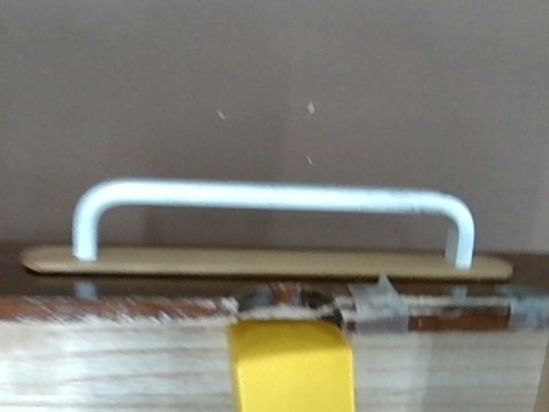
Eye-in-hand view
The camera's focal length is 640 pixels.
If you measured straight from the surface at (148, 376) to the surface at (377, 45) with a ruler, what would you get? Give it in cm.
23.2 centimeters
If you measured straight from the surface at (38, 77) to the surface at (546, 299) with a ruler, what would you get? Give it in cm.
28.6 centimeters
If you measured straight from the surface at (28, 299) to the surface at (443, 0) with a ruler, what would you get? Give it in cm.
29.3 centimeters
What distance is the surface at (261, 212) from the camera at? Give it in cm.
40.2 centimeters
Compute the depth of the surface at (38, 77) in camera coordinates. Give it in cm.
36.1 centimeters
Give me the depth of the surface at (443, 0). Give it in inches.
15.1 inches
